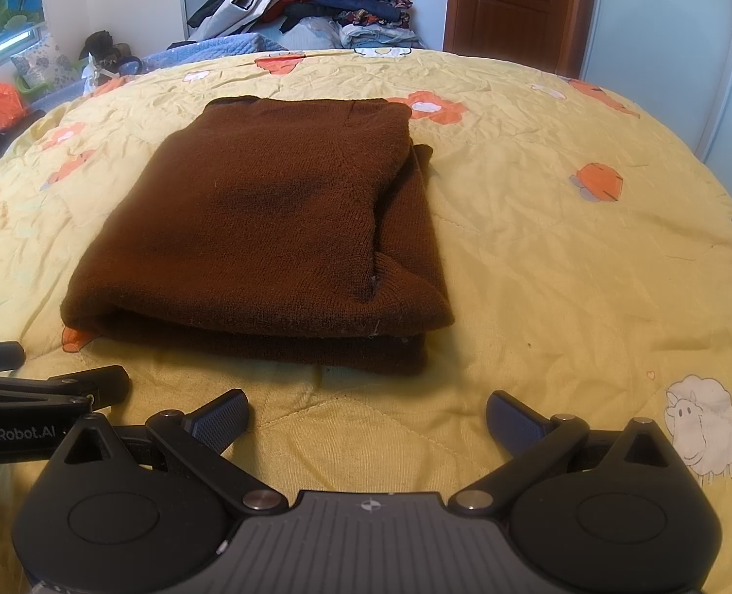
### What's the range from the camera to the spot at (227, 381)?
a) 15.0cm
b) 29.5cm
a) 15.0cm

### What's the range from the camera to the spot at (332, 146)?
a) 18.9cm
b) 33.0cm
a) 18.9cm

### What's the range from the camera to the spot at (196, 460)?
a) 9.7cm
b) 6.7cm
b) 6.7cm

